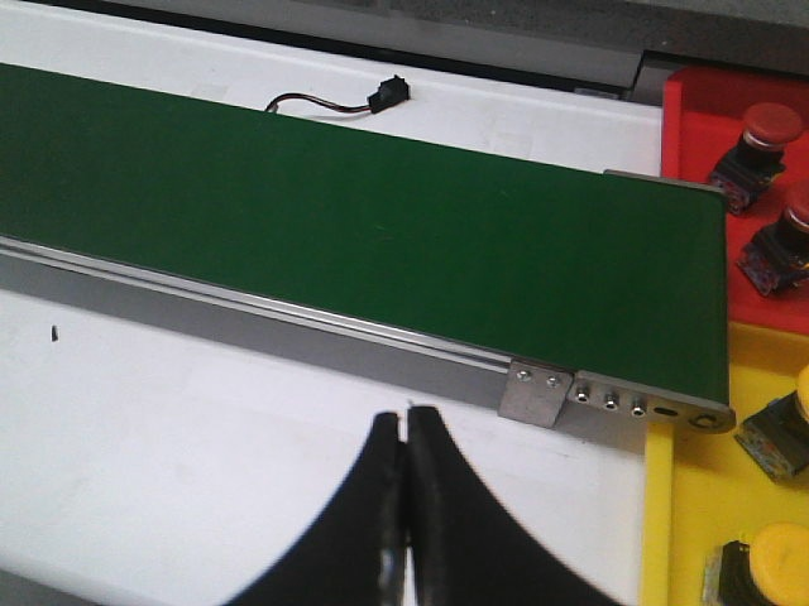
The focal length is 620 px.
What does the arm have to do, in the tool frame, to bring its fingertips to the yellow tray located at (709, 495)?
0.170 m right; 0.164 m down; 0.196 m forward
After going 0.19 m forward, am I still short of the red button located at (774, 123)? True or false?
true
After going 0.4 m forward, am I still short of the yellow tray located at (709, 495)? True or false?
false
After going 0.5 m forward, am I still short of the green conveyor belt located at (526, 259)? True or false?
false
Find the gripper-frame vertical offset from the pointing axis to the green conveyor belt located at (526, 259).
0.043 m down
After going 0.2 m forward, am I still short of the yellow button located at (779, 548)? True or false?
false
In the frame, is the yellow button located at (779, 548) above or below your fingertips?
below
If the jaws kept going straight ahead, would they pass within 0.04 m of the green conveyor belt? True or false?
false
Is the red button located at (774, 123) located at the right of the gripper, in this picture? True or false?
true
